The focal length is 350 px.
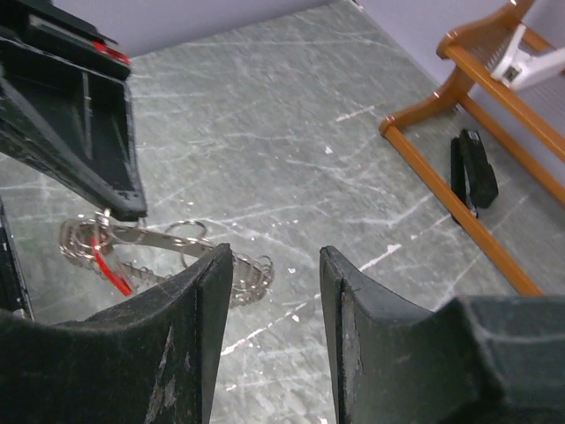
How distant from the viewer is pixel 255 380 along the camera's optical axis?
37.8cm

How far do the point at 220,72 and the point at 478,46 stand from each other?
1.311 ft

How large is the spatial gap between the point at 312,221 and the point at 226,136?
18.9 centimetres

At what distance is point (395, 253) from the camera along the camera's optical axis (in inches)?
18.48

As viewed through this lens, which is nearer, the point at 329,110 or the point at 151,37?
the point at 329,110

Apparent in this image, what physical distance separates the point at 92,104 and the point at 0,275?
1.107 feet

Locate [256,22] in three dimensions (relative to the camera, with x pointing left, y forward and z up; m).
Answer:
(0.067, 0.712, 0.386)

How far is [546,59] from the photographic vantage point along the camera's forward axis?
0.400 meters

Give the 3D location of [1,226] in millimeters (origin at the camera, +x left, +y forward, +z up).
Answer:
(361, 431, -21)

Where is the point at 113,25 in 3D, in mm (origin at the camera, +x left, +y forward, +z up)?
(295, 577, 309)

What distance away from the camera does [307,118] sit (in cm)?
56.9

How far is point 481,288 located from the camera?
45.8 centimetres

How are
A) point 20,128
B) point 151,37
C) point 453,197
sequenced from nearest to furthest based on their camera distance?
1. point 20,128
2. point 453,197
3. point 151,37

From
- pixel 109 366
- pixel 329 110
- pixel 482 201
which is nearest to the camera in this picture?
pixel 109 366

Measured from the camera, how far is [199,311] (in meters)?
0.099

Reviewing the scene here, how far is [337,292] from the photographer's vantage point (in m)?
0.103

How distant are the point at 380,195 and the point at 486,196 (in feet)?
0.452

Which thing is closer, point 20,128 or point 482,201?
point 20,128

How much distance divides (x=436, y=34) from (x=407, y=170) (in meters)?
0.277

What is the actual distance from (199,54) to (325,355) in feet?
1.755

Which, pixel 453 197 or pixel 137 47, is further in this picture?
pixel 137 47

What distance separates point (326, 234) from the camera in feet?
1.550

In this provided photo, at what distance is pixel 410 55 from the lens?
0.679m
